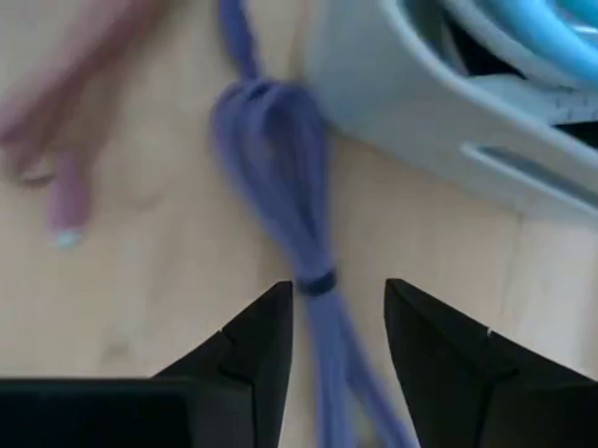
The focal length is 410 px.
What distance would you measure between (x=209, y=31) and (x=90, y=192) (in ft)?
0.20

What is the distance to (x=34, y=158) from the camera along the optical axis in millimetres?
119

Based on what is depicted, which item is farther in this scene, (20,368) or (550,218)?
(550,218)

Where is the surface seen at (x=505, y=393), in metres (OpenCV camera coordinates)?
(0.028, 0.023, 0.053)

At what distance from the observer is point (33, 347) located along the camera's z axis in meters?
0.12

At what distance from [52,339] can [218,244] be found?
0.06 metres

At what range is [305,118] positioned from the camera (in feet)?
0.42

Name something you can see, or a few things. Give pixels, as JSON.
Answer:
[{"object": "purple cable", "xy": [278, 162]}, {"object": "pink cable", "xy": [47, 100]}]

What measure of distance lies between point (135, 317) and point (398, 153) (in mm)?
102

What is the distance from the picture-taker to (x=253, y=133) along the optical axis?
0.404 ft

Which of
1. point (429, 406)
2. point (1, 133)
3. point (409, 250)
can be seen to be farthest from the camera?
point (409, 250)

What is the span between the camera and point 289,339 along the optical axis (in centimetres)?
9.1

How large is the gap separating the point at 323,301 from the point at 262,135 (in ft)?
0.18

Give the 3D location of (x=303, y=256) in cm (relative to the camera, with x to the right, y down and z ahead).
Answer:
(0.1, 1.1, 12.9)

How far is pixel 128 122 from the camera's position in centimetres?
12.3

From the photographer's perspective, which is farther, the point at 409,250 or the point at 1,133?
the point at 409,250

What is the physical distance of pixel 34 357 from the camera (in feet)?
0.41

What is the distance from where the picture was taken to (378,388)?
0.460ft
